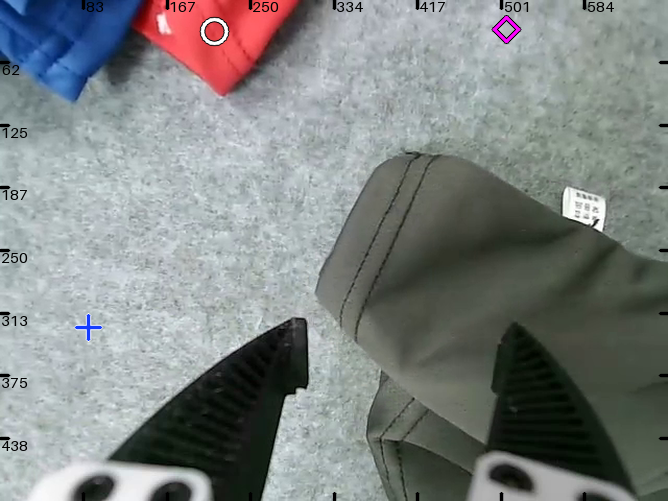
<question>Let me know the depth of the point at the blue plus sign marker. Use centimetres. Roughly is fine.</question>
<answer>The depth of the point at the blue plus sign marker is 19 centimeters.</answer>
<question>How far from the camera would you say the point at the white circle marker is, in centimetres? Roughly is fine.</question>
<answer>The scene depth at the point at the white circle marker is 14 centimeters.</answer>
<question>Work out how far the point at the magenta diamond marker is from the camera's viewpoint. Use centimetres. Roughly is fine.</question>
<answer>Along the camera's viewing axis, the point at the magenta diamond marker is 16 centimeters out.</answer>
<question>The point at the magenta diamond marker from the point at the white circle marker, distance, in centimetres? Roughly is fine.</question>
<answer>Between the point at the magenta diamond marker and the point at the white circle marker, the distance is 9 centimeters.</answer>
